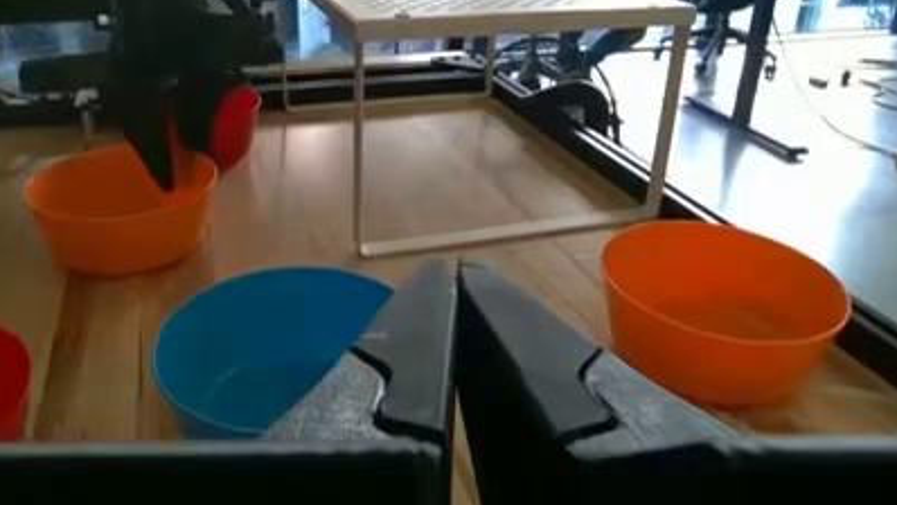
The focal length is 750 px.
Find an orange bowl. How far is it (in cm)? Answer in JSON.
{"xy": [729, 309], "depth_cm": 41.7}
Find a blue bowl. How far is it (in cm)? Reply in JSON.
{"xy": [264, 330], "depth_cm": 37.4}
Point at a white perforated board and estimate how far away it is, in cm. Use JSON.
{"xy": [429, 1], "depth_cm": 47.8}
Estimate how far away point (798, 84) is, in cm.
349.1
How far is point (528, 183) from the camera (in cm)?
59.3
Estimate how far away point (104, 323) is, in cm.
41.3
